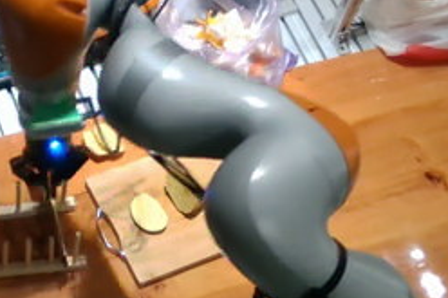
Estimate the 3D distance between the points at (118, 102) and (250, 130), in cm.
16.1
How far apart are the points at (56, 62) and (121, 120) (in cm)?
15.5
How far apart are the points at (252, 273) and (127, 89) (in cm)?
26.3
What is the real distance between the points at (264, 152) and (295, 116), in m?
0.071
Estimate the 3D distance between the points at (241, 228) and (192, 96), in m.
0.178
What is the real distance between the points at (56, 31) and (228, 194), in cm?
32.8
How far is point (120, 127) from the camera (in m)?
1.004
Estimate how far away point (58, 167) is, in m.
1.308
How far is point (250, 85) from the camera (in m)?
0.967
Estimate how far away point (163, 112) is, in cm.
95.7
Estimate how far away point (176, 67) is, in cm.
95.8
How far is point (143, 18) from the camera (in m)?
1.036
